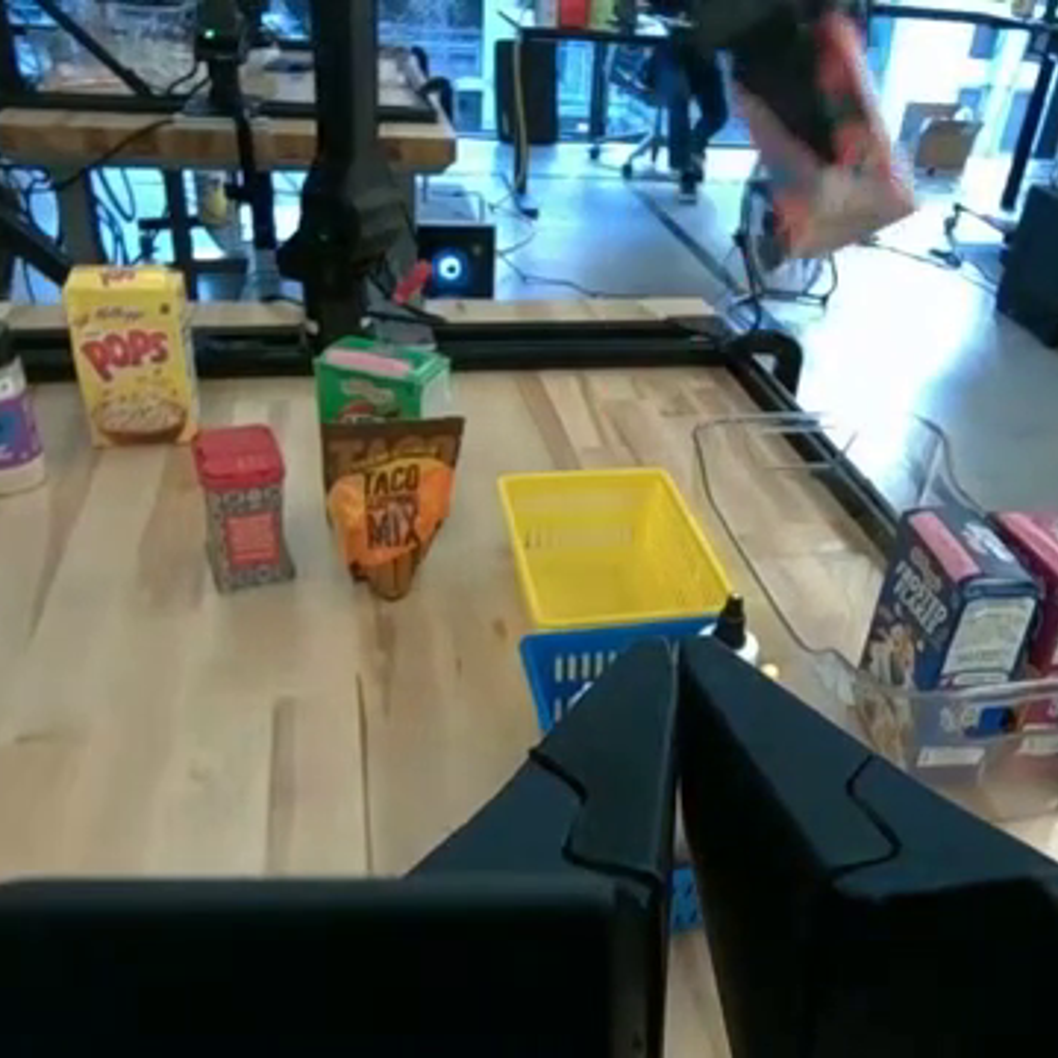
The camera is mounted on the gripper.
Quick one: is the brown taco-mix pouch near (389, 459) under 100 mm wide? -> Yes
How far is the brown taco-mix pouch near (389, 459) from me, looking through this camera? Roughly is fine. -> Approx. 545 mm
